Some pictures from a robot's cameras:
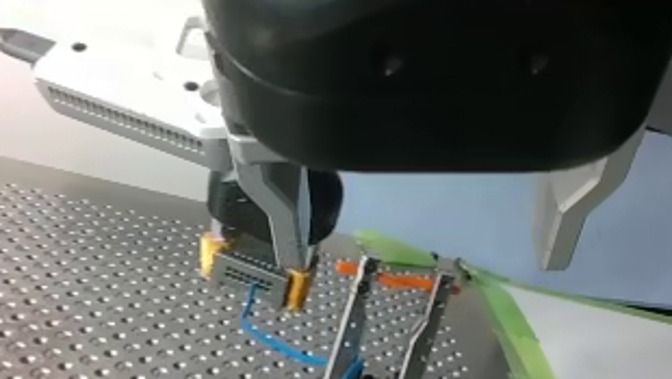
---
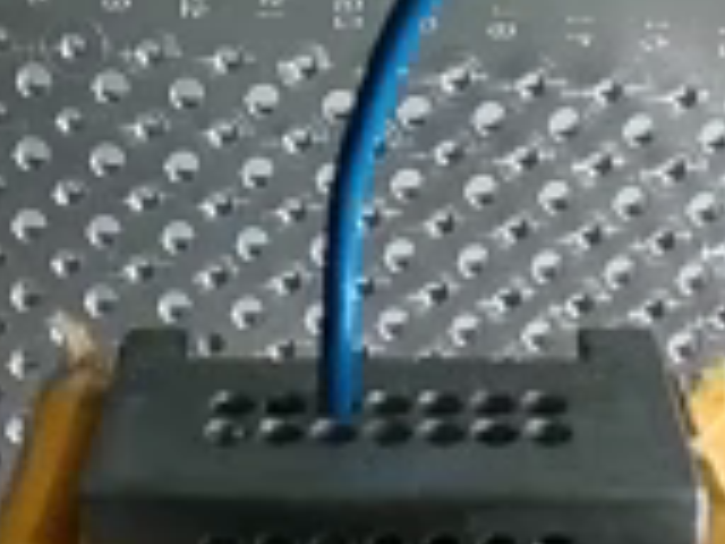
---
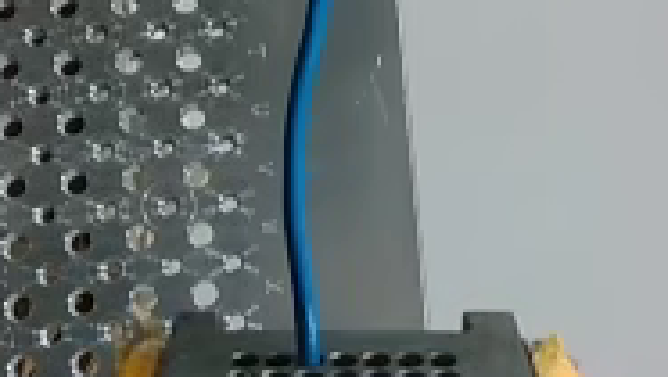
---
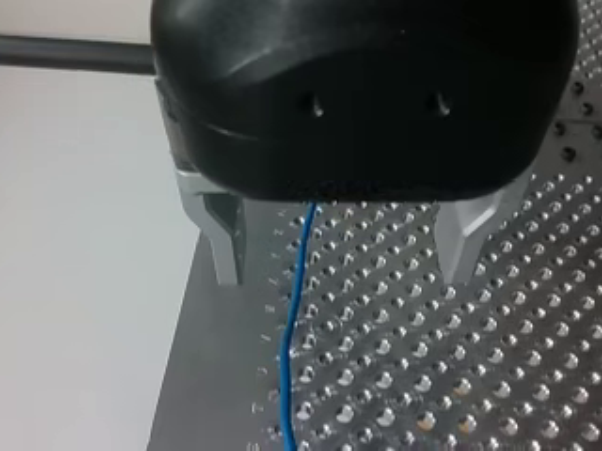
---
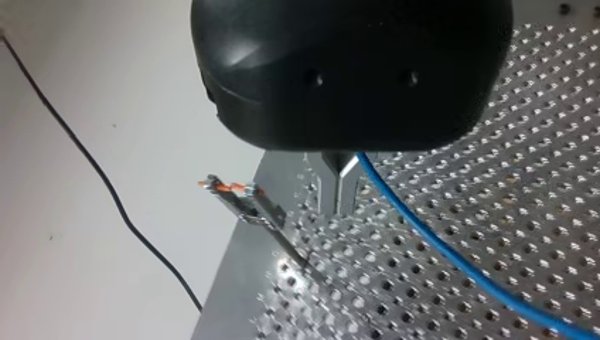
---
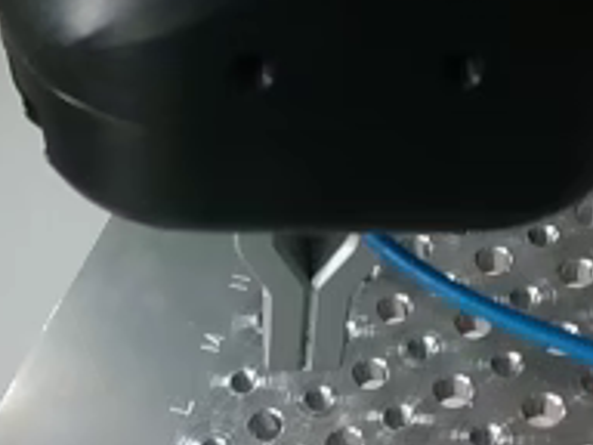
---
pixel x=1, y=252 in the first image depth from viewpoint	48.2 centimetres
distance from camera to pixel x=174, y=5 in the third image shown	36.7 centimetres
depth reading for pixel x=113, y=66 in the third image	36.2 centimetres
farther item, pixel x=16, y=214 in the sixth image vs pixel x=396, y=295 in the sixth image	Pixel x=16, y=214 in the sixth image
